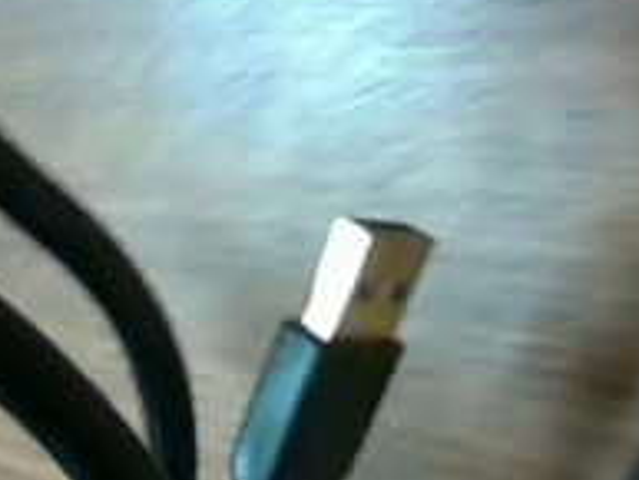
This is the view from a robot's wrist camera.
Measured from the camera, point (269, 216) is 5.9 in away.
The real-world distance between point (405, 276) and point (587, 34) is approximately 1.4 in.
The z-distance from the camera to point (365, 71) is 5.5 in.
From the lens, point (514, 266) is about 5.1 in away.
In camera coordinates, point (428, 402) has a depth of 5.4 in.
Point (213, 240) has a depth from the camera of 6.1 in.
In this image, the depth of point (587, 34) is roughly 4.8 in.
